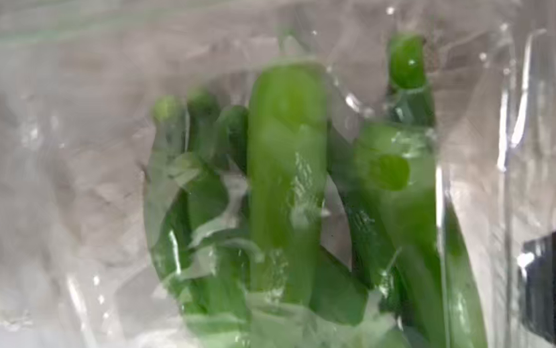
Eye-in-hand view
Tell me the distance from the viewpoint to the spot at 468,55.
17.6 cm.
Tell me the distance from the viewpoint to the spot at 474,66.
17.7 cm.
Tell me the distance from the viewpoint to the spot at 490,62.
17.7 cm.
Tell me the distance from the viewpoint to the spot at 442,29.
17.4 cm.
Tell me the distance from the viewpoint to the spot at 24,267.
19.2 cm.
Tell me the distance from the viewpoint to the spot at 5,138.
18.1 cm.
